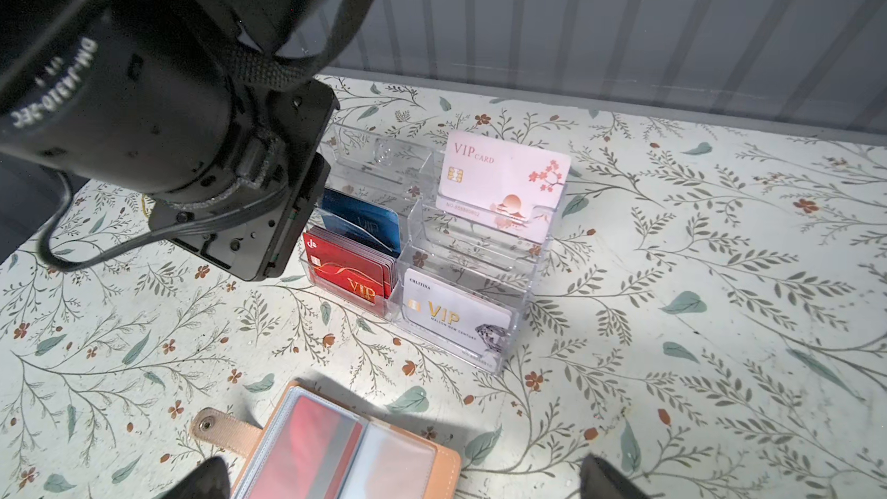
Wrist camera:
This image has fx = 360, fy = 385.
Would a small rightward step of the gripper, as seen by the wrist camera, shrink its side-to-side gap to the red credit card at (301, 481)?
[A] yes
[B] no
B

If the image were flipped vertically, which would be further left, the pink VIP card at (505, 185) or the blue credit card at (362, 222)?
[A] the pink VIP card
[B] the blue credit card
B

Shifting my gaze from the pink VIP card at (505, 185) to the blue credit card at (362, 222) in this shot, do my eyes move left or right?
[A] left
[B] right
A

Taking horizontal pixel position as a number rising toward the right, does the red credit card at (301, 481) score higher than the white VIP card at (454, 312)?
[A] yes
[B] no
B

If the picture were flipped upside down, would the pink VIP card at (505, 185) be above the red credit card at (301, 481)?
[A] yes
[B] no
B

